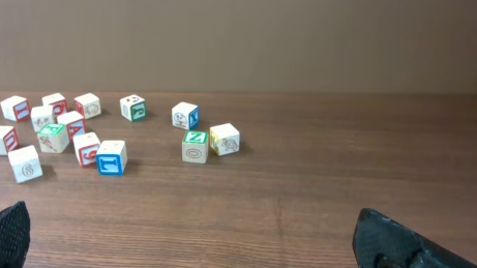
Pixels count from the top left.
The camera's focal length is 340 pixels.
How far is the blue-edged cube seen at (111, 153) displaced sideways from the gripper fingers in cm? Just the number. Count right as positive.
-10.0
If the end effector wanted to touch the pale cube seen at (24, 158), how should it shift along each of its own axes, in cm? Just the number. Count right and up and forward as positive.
[-20.3, -15.7, 26.2]
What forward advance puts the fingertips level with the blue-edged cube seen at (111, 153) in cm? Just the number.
27.3
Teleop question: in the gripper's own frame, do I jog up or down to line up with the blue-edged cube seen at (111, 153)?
down
